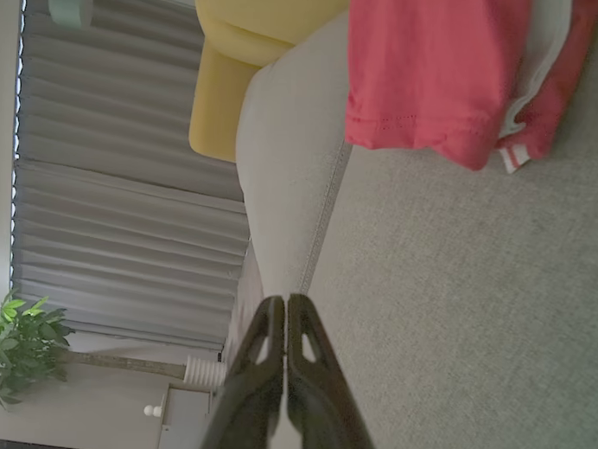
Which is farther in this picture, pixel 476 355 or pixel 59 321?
pixel 59 321

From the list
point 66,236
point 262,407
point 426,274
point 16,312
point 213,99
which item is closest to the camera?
point 262,407

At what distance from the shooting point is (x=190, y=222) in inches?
148.34

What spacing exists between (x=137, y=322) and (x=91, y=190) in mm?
1303

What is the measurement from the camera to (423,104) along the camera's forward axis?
0.217m

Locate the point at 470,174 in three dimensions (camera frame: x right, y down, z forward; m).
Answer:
(0.081, -0.023, 0.208)

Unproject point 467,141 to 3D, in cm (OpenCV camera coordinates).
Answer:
(6.0, -2.9, 15.9)

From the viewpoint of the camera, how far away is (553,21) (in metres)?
0.153

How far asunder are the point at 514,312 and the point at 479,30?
10.3 cm

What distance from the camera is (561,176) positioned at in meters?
0.158

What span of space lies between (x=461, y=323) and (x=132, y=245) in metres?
3.906

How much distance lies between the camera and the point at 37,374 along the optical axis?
3014 mm

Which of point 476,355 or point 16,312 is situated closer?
point 476,355

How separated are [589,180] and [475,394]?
89 mm

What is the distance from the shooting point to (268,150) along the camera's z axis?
3.522 ft

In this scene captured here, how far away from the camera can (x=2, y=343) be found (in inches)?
112.52

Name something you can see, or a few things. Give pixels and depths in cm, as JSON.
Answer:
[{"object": "potted plant", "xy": [22, 343], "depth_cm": 293.7}]

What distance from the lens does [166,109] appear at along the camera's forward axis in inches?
138.18
